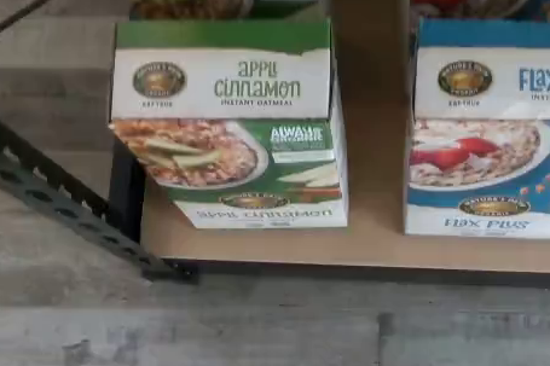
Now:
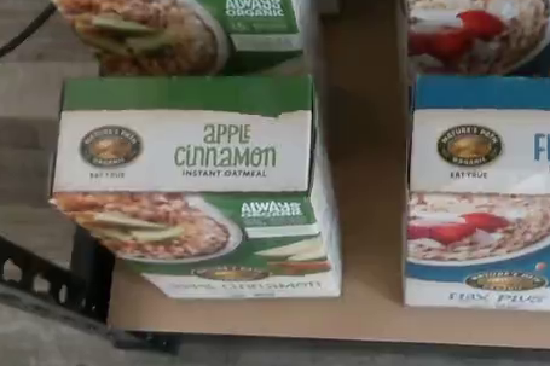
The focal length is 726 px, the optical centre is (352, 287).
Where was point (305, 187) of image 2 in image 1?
[325, 115]
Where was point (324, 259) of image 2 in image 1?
[337, 186]
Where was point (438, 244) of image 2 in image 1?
[436, 169]
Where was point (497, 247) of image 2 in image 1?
[487, 171]
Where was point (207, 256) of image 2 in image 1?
[235, 182]
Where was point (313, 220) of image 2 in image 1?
[331, 146]
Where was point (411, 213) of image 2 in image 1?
[415, 138]
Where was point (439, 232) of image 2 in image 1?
[438, 157]
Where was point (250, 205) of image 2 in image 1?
[279, 130]
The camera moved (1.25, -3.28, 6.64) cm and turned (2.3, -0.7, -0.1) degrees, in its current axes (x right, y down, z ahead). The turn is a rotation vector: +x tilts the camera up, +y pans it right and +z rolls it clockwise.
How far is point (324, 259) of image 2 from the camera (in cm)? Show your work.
Same point in image 1: (337, 186)
Lens distortion: small
Corrected for the turn = (337, 186) rotated by (-2.3, 0.7, 0.1) degrees = (346, 216)
Disparity in y = 216 - 259 = -43 px
Pixels from centre = 216 - 287 = -71 px
Depth = (focal length · move down - pixels from centre · move ahead) / disparity = (726 · (-3.28) - (-71) · 6.64) / (-43) = (-2381.28 - (-471.44)) / (-43) = -1909.84 / (-43) = 44.4 cm
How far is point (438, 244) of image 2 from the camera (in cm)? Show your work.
Same point in image 1: (436, 169)
Lens distortion: small
Corrected for the turn = (436, 169) rotated by (-2.3, 0.7, 0.1) degrees = (445, 199)
Disparity in y = 199 - 244 = -45 px
Pixels from centre = 199 - 287 = -88 px
Depth = (focal length · move down - pixels from centre · move ahead) / disparity = (726 · (-3.28) - (-88) · 6.64) / (-45) = (-2381.28 - (-584.32)) / (-45) = -1796.96 / (-45) = 39.9 cm
